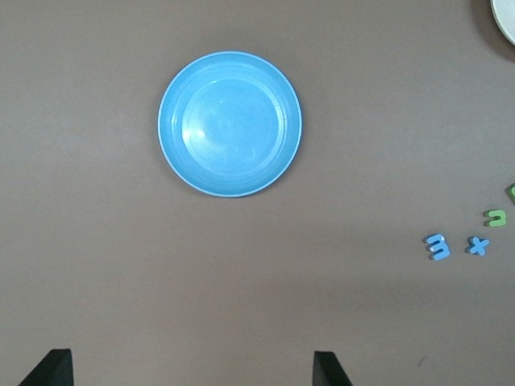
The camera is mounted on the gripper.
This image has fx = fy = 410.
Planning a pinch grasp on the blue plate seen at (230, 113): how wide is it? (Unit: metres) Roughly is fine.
0.20 metres wide.
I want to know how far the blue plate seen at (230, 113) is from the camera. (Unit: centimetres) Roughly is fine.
About 58 centimetres from the camera.
